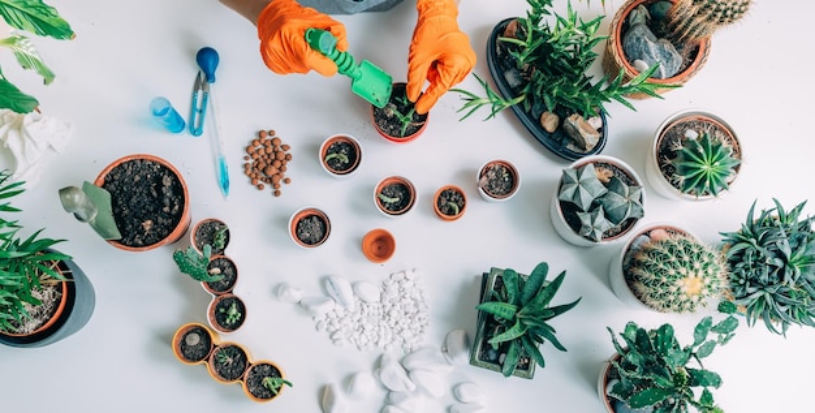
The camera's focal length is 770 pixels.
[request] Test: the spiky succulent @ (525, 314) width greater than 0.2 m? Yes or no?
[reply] No.
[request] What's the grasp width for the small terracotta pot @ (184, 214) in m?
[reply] 0.120 m.
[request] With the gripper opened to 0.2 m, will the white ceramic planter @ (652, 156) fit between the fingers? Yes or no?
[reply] Yes.
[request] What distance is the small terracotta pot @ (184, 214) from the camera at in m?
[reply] 0.948 m.
